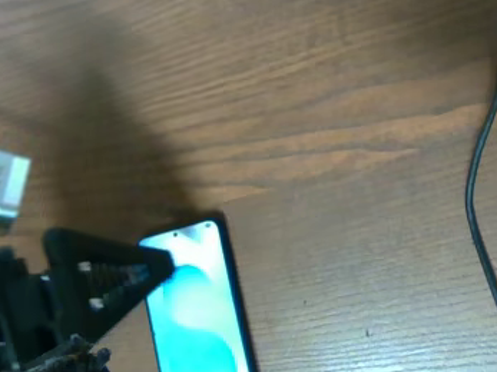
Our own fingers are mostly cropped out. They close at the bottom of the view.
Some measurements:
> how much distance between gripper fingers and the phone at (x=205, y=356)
approx 10.1 inches
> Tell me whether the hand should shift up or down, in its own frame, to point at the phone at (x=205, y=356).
down
